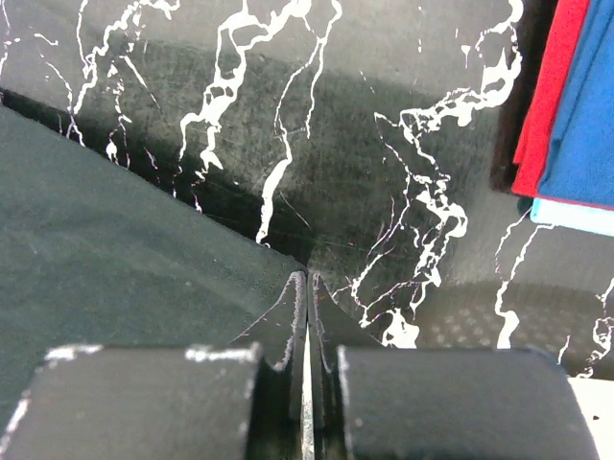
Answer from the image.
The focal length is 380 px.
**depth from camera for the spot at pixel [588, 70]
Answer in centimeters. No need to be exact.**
15 centimeters.

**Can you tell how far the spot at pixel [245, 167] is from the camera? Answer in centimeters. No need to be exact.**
20 centimeters.

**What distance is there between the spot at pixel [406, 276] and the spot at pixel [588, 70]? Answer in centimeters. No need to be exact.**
12 centimeters.

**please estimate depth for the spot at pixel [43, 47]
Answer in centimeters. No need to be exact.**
20 centimeters.

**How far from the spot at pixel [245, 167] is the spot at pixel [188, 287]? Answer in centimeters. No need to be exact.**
8 centimeters.

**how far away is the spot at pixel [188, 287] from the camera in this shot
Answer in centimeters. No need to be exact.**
21 centimeters.

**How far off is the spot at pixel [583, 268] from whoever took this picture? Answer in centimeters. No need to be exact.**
19 centimeters.

